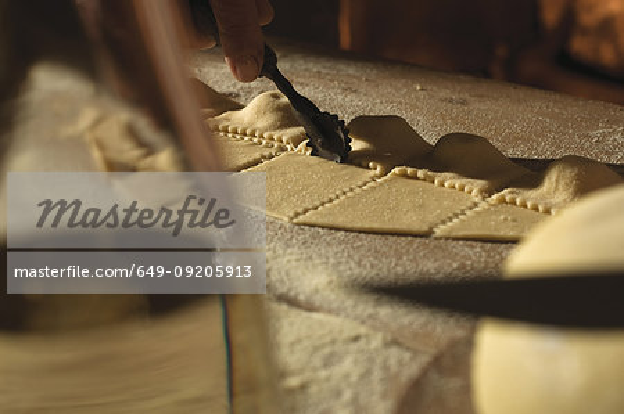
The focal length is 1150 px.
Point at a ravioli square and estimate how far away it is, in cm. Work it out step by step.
Pixel: (391, 208)
Opposite edges: (294, 220), (476, 200)
Span in pixels = sqrt((476 - 294)^2 + (220 - 200)^2) = 183 px
True span ≈ 6.8 cm
Depth = focal length * true span / span in pixels = 1150 * 6.8 / 183 = 42.7 cm
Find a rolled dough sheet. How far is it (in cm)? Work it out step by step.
Pixel: (369, 175)
Opposite edges: (90, 133), (614, 183)
Span in pixels = sqrt((614 - 90)^2 + (183 - 133)^2) = 526 px
True span ≈ 20.2 cm
Depth = focal length * true span / span in pixels = 1150 * 20.2 / 526 = 44.2 cm
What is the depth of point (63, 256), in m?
0.337
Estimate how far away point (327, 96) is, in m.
0.564
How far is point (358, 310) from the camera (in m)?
0.363
